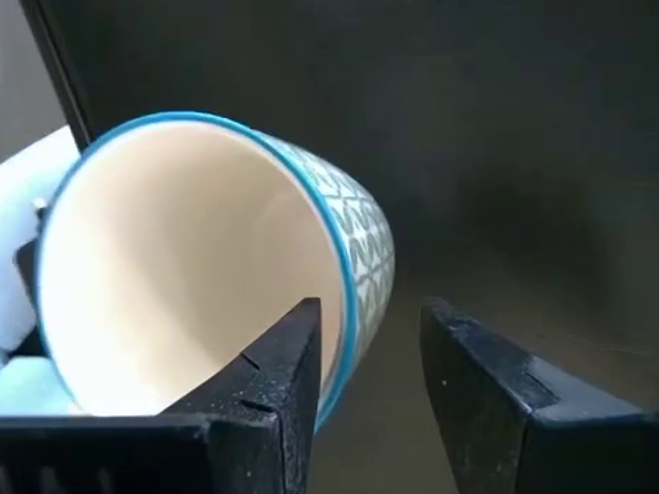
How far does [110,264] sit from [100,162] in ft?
0.104

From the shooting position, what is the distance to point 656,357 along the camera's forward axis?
17.6 cm

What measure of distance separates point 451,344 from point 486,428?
17 mm

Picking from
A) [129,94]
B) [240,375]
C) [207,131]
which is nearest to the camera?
[240,375]

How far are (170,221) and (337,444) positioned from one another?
13.8 centimetres

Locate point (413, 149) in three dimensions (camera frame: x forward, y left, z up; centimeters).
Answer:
(19.9, -3.7, 4.3)

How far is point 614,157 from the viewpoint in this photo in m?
0.175

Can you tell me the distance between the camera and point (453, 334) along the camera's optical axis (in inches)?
3.30

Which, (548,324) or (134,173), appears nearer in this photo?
(134,173)

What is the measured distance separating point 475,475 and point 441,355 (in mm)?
22

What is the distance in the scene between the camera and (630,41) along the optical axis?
0.560ft

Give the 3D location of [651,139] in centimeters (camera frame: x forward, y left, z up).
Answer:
(17.1, -12.3, 4.1)

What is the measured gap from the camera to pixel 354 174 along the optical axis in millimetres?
208

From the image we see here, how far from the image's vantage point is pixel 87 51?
0.815ft

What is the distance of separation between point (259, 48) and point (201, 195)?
0.102 m

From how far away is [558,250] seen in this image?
0.184 metres

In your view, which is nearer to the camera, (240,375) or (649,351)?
(240,375)

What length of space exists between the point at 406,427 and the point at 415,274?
7.2 centimetres

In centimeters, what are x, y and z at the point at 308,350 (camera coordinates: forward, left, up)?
(8.1, 0.4, -1.8)

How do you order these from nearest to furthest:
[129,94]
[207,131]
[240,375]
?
[240,375]
[207,131]
[129,94]

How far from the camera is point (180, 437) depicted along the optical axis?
0.035m

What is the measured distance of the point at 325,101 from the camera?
0.210 meters
